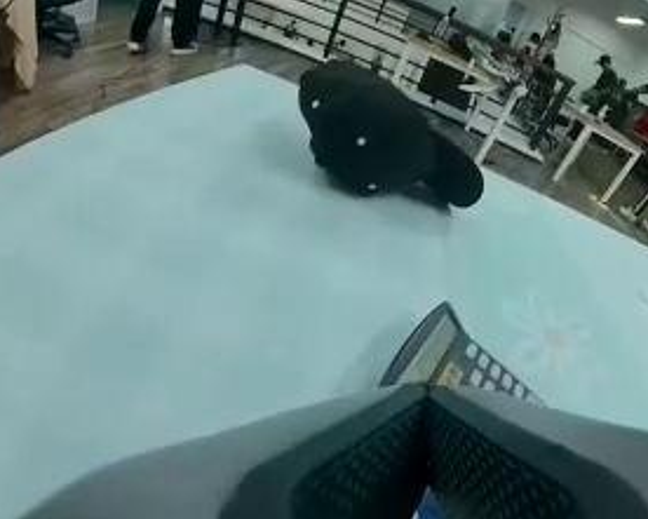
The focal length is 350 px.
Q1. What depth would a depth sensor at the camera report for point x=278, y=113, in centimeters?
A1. about 57.8 centimetres

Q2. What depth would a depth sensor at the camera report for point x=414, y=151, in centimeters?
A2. about 38.2 centimetres

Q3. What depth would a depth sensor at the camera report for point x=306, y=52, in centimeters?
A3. about 346.8 centimetres

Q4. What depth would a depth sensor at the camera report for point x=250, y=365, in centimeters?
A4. about 26.3 centimetres

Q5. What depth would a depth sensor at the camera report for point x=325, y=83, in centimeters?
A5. about 38.2 centimetres

